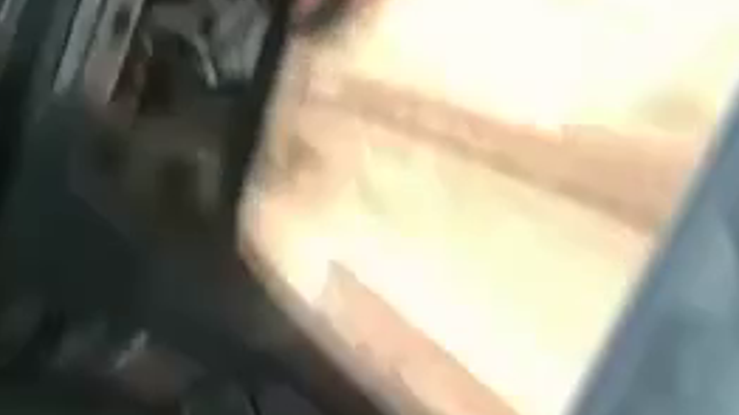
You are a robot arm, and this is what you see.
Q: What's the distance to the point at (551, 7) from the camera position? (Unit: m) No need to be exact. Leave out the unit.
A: 0.36
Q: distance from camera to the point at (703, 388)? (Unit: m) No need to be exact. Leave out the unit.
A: 0.25
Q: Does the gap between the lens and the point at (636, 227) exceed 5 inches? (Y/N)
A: Y.
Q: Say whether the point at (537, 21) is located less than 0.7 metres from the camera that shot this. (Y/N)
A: Y.
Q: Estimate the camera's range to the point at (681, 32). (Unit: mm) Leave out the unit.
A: 291
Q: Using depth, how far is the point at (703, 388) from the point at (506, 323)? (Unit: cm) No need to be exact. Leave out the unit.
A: 9
